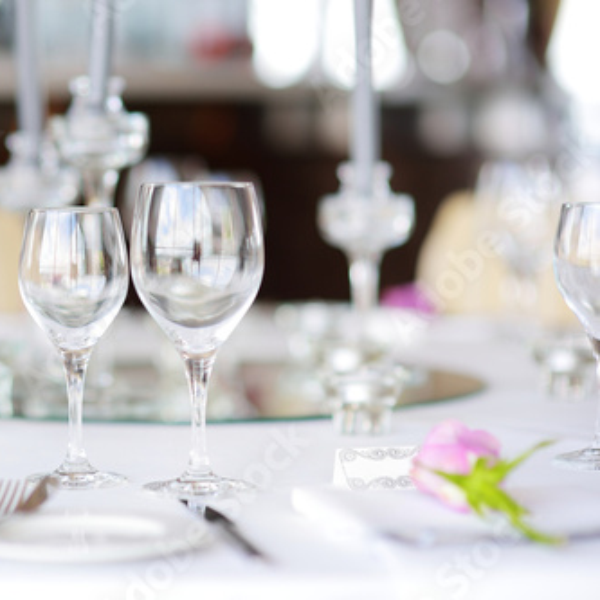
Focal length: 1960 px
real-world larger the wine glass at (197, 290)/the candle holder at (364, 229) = the wine glass
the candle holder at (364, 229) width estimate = 0.3 feet
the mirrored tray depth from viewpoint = 5.8 feet
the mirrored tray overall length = 1.4 feet
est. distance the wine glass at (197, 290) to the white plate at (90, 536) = 0.6 feet
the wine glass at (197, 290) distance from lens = 4.2 feet
